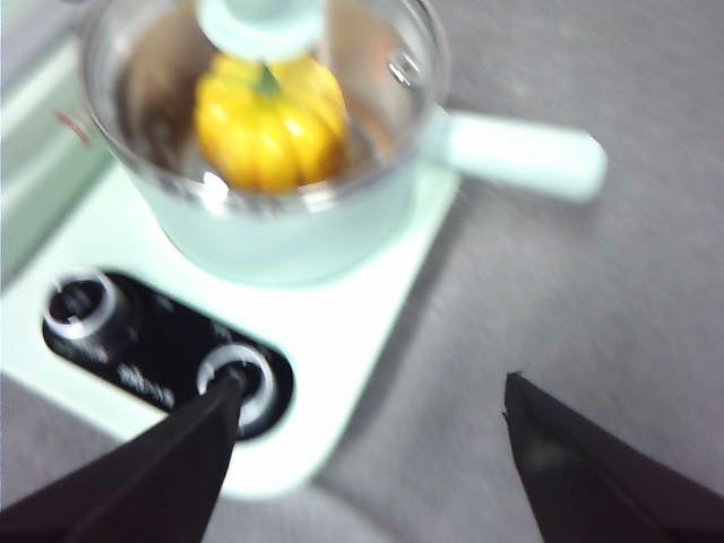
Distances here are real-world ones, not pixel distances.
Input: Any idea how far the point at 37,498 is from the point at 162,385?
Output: 18.4 centimetres
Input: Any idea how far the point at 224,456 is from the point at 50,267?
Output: 21.4 centimetres
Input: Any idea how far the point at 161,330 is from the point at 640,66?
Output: 43.5 centimetres
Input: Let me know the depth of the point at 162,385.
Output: 24.8 centimetres
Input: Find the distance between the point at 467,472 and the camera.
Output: 29.5 centimetres
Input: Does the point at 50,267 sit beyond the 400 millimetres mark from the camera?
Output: no
